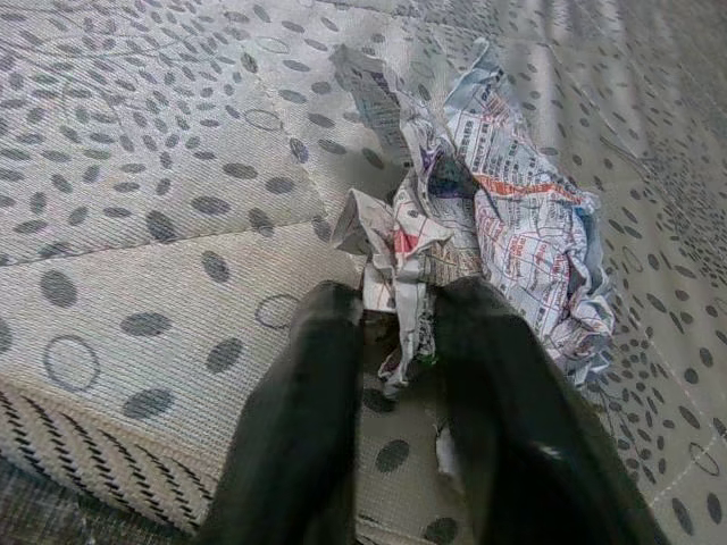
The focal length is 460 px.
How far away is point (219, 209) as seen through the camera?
0.11 meters

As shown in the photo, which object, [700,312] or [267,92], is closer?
[267,92]

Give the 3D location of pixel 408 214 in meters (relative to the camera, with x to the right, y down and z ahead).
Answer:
(0.011, -0.014, 0.113)

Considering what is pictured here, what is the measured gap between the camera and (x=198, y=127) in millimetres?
122

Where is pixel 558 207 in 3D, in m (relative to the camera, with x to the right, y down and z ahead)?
(0.054, -0.018, 0.129)

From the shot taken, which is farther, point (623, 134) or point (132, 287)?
point (623, 134)

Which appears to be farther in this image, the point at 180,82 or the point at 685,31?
the point at 685,31

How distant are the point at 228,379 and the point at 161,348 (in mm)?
14

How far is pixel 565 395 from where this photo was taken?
6.6cm

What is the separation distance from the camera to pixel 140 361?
0.287 ft

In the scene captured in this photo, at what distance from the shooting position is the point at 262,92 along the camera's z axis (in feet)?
0.46

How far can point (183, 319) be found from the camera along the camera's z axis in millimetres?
95

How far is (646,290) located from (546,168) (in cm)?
7.8

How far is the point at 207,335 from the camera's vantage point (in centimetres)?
9.5

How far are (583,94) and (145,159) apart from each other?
23.2 centimetres

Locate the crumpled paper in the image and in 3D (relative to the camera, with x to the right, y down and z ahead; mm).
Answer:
(489, 217), at (34, -14, 126)

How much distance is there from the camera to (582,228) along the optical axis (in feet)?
0.42

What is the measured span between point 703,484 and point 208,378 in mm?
143
